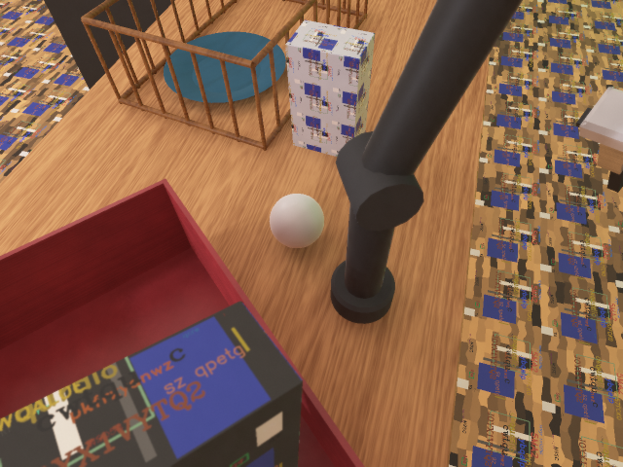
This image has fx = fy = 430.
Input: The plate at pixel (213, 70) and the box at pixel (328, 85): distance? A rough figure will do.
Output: I'd say 31 cm.
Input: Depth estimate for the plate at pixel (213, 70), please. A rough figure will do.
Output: It's roughly 76 cm from the lens.
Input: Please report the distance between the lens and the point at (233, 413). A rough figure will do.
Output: The depth is 20 cm.
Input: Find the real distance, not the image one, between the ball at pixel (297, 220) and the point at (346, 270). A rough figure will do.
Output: Roughly 9 cm in a straight line.
